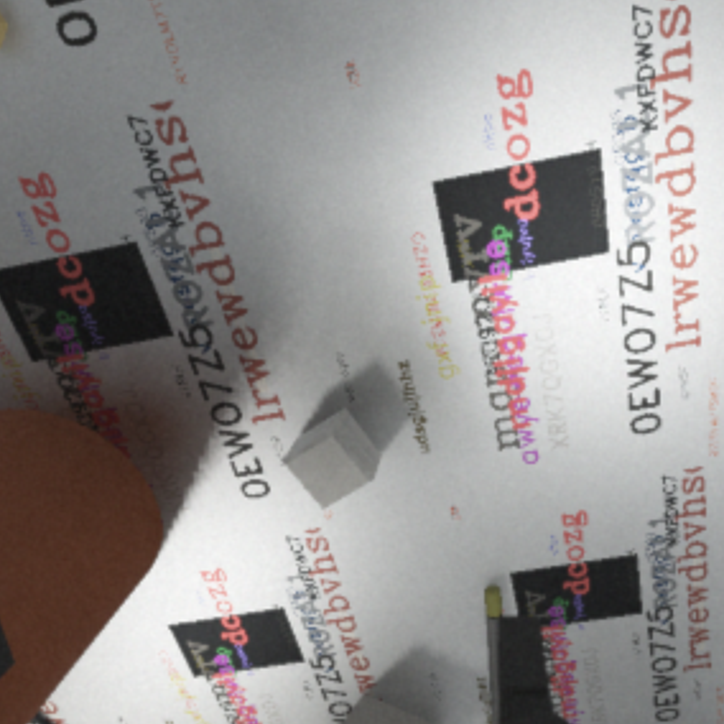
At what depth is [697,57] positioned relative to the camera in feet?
0.60

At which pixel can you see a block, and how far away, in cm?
[332,460], 21.8 cm

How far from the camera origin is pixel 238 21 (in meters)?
0.21

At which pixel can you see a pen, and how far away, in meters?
(493, 613), 0.243 meters

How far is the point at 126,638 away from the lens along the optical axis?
287mm

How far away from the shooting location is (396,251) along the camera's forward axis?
217 mm

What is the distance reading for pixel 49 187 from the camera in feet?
0.76
